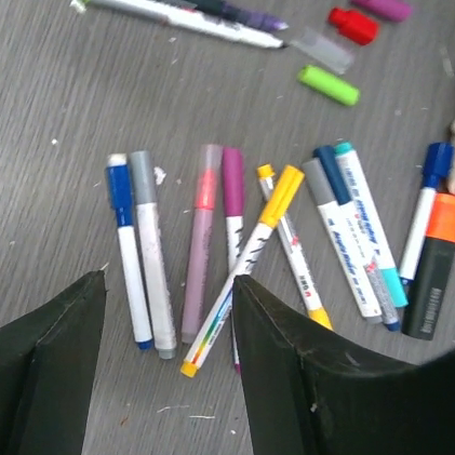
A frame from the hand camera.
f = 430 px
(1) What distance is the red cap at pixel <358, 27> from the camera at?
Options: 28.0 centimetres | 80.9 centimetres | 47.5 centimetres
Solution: 28.0 centimetres
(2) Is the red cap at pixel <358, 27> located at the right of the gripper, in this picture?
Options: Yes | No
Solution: Yes
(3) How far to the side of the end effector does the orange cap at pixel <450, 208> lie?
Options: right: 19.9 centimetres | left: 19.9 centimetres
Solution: right: 19.9 centimetres
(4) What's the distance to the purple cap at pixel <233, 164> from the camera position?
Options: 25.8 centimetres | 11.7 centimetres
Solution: 25.8 centimetres
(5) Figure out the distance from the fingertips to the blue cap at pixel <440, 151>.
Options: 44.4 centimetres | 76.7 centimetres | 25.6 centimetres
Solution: 25.6 centimetres
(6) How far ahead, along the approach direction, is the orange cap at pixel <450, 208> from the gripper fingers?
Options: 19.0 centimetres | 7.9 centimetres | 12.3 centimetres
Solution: 12.3 centimetres
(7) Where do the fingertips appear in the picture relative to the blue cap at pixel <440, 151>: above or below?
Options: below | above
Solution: below
